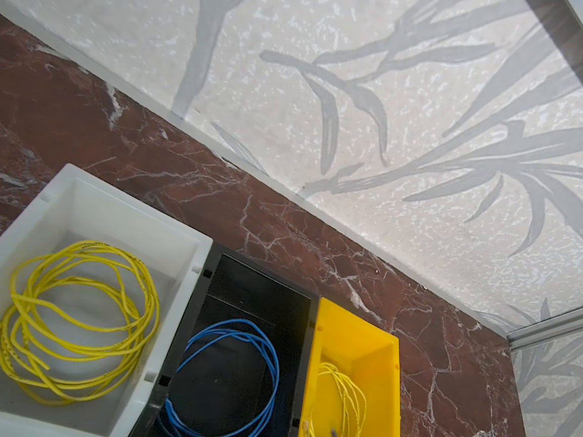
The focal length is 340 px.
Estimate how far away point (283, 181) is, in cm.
54.1
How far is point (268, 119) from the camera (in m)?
0.47
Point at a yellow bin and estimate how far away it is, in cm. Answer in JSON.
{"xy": [351, 342], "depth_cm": 41.2}
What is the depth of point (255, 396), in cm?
35.6
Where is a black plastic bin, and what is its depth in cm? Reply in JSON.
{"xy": [220, 391], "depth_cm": 33.7}
